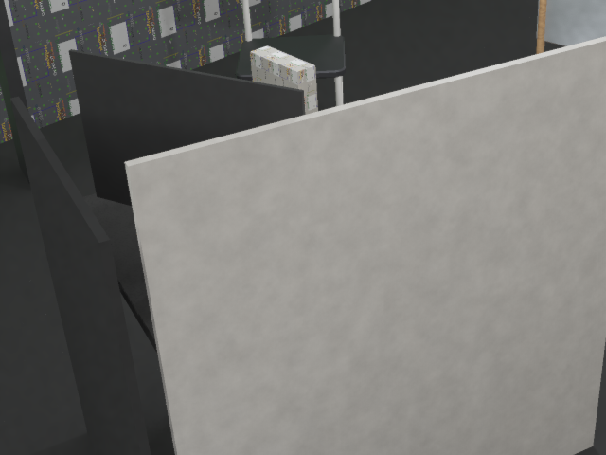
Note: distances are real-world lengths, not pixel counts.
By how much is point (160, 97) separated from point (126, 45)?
302.4 cm

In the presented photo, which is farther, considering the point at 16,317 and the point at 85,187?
the point at 85,187

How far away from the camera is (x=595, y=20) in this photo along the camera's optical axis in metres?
3.336

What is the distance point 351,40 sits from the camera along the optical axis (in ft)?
18.004

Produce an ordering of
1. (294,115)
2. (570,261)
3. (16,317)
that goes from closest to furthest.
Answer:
(294,115)
(570,261)
(16,317)

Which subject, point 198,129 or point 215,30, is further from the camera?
point 215,30

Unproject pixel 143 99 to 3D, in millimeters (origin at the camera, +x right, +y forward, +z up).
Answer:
(-329, 2045, 264)

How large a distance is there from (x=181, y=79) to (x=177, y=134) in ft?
0.424

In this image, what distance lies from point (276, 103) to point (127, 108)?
15.14 inches

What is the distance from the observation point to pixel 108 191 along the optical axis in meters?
2.242

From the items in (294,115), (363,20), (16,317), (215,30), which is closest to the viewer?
(294,115)

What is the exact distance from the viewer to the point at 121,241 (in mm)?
2320

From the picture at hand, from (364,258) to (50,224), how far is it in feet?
2.499

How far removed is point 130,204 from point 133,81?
0.312 metres

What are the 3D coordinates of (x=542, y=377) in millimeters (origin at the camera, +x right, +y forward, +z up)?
(595, 2469, -374)

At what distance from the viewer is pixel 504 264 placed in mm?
2227

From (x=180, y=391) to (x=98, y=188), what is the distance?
0.546 m

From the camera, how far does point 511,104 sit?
6.649 ft

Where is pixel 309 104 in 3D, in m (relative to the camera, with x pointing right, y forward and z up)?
(0.015, 2.439, 0.302)

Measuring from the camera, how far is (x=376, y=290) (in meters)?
2.088

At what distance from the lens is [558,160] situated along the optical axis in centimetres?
215.7

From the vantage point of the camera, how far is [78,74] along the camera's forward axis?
211.0cm
